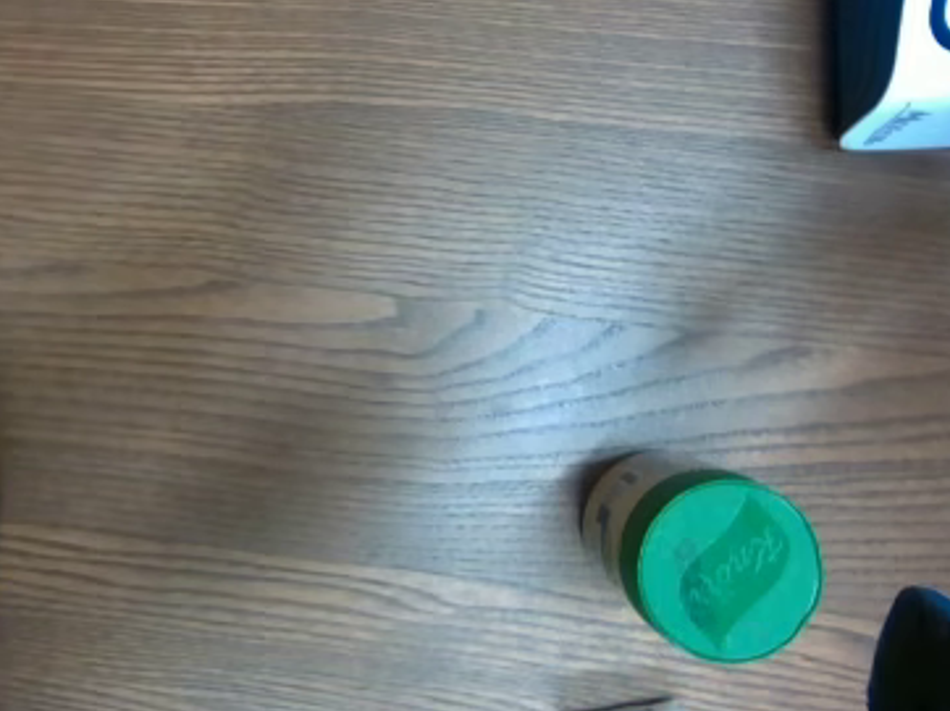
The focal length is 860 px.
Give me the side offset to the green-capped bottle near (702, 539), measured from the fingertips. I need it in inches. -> 4.9 inches to the right.
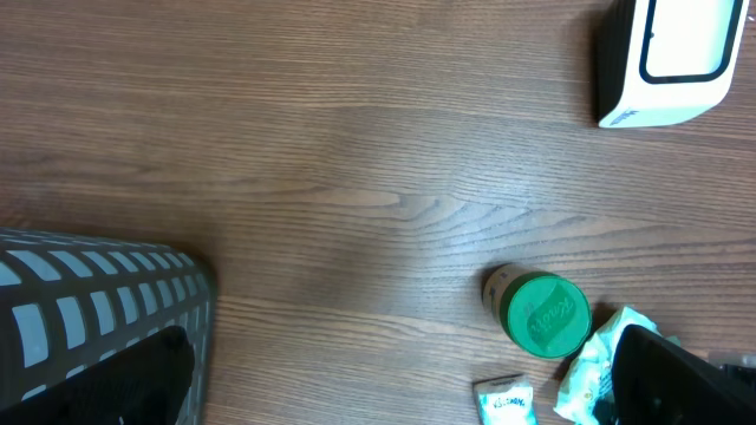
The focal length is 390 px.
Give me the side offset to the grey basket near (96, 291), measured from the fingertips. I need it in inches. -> 5.9 inches to the left.
